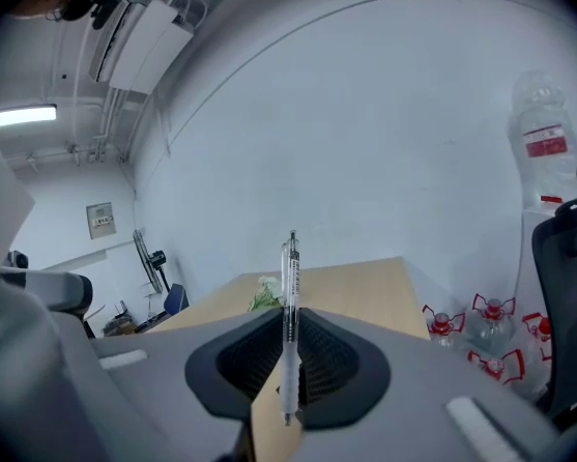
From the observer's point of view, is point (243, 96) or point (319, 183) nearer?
point (319, 183)

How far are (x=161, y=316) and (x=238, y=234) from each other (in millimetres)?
2757

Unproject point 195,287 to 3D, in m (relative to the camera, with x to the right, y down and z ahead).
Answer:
(-1.068, 0.643, 1.590)

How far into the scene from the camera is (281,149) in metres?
0.77

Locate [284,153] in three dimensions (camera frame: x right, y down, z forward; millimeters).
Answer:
(-22, -402, 769)

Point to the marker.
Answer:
[291, 273]

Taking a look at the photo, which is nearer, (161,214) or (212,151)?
(212,151)

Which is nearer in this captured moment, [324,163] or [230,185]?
[324,163]

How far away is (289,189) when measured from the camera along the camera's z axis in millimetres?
802

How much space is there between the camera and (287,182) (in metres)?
0.80

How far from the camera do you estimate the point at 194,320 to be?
57.3 centimetres

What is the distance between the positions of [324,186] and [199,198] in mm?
1021

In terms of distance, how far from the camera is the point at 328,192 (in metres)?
0.71

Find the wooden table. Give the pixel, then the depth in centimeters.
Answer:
(357, 282), 53.9 centimeters

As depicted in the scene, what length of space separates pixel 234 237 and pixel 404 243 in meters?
1.01

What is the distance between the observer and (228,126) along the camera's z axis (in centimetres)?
90.0

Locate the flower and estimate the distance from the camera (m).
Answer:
(265,293), 0.534 m

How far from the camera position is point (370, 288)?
0.47m

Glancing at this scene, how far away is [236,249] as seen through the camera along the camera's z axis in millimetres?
1094

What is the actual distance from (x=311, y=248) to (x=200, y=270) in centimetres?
121.5
